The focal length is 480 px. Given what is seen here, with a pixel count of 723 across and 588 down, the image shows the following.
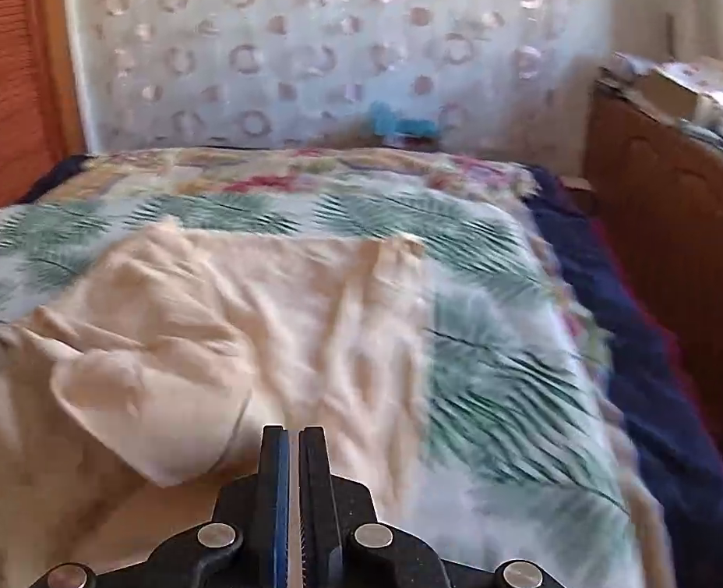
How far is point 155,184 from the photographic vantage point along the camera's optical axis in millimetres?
1297

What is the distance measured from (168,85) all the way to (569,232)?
1855 millimetres

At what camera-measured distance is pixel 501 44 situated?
6.045 ft

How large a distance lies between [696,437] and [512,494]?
0.610m

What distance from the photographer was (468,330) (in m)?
0.337

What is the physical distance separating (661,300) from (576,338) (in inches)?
35.17

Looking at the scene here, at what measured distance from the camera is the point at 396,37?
189.6cm

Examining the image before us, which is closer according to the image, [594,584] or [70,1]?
[594,584]

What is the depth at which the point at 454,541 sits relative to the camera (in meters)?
0.210

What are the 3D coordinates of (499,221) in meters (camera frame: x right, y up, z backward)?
(0.145, 0.075, -0.491)

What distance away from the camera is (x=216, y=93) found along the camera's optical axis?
204.3cm

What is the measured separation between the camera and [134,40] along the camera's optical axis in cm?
189.2

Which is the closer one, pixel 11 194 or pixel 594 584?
pixel 594 584

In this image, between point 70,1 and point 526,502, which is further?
point 70,1

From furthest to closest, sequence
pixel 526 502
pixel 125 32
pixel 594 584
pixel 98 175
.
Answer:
pixel 125 32
pixel 98 175
pixel 526 502
pixel 594 584

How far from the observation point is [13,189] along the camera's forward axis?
1080mm

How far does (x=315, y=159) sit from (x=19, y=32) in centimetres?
99.5

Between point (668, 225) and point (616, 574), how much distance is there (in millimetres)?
1560

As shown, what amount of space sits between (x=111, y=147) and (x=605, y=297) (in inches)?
91.32

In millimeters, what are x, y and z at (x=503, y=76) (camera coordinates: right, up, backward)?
(644, 942, -1922)

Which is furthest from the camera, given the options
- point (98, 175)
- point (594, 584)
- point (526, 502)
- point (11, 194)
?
point (98, 175)

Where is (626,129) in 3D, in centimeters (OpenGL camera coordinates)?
(107.0, 65.4, -165.2)

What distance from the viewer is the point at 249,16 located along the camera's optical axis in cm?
184.6
